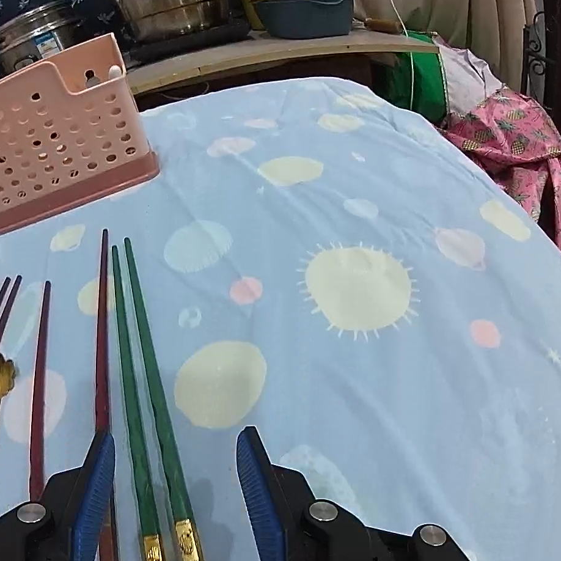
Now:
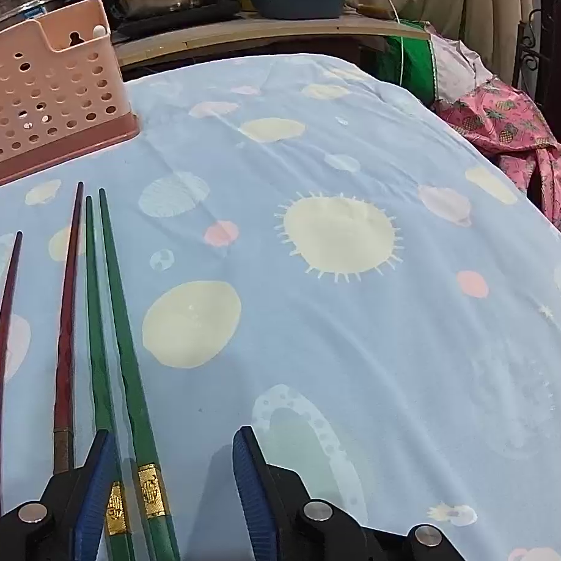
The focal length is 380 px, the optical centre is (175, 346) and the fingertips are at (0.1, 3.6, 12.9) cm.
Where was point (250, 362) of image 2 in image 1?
[276, 422]
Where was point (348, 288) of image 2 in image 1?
[367, 345]
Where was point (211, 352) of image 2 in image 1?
[240, 413]
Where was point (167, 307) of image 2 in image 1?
[196, 367]
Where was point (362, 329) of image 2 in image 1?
[379, 388]
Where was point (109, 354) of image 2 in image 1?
[144, 414]
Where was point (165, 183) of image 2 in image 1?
[189, 232]
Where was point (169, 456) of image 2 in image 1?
[202, 511]
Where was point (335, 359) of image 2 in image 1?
[353, 418]
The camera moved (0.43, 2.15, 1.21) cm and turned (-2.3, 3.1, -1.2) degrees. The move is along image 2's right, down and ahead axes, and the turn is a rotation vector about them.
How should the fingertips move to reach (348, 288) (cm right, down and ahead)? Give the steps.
Same point in image 1: (367, 345)
Lens distortion: too large to triangulate
Depth by eye ≈ 15.9 cm
Right of the camera ≈ 7.9 cm
Down from the camera ≈ -2.7 cm
Offset = (right, down, depth) - fingertips = (7.9, -2.7, 15.9) - (0.1, 3.6, 12.9) = (7.8, -6.3, 3.0) cm
If I closed now, would that point be between the fingertips? no
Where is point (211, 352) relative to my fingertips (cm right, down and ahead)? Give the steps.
Same point in image 1: (240, 413)
Lens distortion: small
With the camera's turn undone = (240, 413) rotated by (2.3, -3.1, 1.2) degrees = (217, 398)
Parallax in y = 398 - 352 = 46 px
Pixels from centre = 398 - 346 = 52 px
Depth = (focal length · move down - pixels from centre · move ahead) / parallax = (380 · 2.15 - 52 · 1.21) / 46 = (817 - 62.92) / 46 = 754.08 / 46 = 16.4 cm
Right of the camera = (x - centre x) · depth / focal length = (211 - 175) · 16.4 / 380 = 1.6 cm
Down from the camera = (y - centre y) · depth / focal length = (352 - 346) · 16.4 / 380 = 0.3 cm
Offset = (right, down, depth) - fingertips = (1.6, 0.3, 16.4) - (0.1, 3.6, 12.9) = (1.5, -3.3, 3.5) cm
If I closed now, would that point be between the fingertips? no
